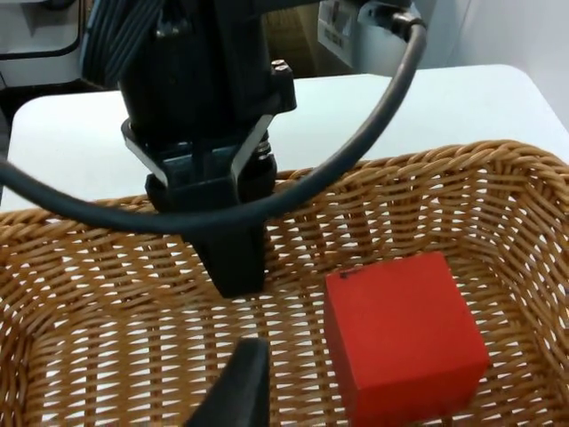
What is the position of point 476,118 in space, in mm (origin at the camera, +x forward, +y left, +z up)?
(704, -248, 142)

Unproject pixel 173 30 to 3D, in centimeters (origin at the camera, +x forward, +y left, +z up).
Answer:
(19.8, 4.0, 7.2)

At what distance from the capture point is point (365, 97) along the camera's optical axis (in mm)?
715

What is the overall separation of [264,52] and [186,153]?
0.176ft

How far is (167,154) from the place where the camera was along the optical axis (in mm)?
212

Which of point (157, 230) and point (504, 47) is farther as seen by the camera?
point (504, 47)

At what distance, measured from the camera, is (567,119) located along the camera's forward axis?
71.1cm

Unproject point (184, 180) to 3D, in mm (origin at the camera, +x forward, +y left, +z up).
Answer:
(204, 37, 18)

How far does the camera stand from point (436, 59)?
1.011 meters

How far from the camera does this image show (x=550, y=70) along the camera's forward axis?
728mm

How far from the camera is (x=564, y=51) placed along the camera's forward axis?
0.696m

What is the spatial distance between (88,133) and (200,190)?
48.8 cm

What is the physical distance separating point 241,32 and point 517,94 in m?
0.633

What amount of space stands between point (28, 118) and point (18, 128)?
1.9 cm

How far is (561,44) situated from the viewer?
2.295 feet

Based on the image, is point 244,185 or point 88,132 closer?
point 244,185

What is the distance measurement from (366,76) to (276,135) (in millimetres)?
174

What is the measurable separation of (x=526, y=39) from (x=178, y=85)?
0.705 meters

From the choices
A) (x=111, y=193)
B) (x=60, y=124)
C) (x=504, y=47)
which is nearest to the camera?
(x=111, y=193)

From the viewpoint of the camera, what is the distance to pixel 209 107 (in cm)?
21.7

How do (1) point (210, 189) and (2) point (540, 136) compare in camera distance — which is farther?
(2) point (540, 136)

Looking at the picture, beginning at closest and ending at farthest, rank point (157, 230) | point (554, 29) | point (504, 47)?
point (157, 230) → point (554, 29) → point (504, 47)

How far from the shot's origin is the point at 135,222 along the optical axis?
0.564 feet
